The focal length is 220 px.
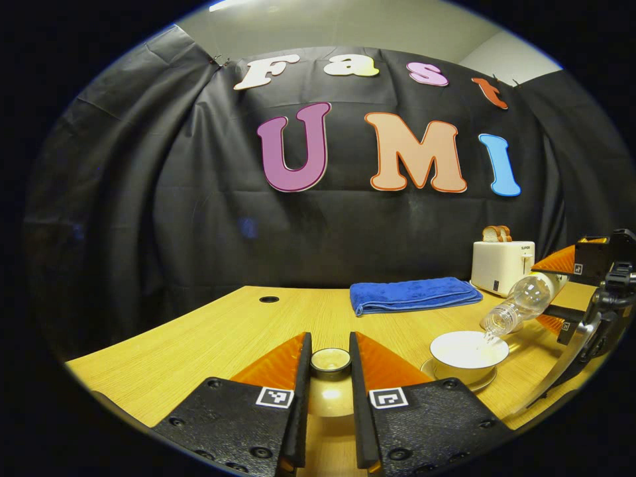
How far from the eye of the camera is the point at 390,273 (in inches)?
24.65

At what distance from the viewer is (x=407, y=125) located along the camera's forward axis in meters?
0.60

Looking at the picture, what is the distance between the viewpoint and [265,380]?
78 mm

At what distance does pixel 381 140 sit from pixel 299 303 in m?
0.61

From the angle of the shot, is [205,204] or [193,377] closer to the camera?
[193,377]

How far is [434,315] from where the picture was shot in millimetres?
366

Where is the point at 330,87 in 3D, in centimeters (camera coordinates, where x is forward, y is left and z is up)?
(63.3, -3.9, 67.8)

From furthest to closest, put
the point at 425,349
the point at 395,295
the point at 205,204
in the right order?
1. the point at 205,204
2. the point at 395,295
3. the point at 425,349

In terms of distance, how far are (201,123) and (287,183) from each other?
435 mm

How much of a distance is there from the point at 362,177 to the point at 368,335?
0.51 metres

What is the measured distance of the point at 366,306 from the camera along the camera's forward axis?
1.422 feet

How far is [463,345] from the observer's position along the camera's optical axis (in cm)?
15.0

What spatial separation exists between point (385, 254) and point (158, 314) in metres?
0.75

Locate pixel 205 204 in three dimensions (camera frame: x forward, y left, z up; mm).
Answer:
(614, 366, 126)

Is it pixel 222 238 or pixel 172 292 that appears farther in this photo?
pixel 222 238

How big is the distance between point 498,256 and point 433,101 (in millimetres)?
707

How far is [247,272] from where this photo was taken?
674mm

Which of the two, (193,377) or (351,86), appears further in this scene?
(351,86)

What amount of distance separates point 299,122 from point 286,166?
0.20 m

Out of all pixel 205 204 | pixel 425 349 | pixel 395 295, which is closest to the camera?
pixel 425 349

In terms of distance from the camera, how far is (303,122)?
0.59m

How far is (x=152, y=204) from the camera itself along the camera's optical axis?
0.48 m

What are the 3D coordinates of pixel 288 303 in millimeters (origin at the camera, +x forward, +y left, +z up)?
(509, 76, -186)
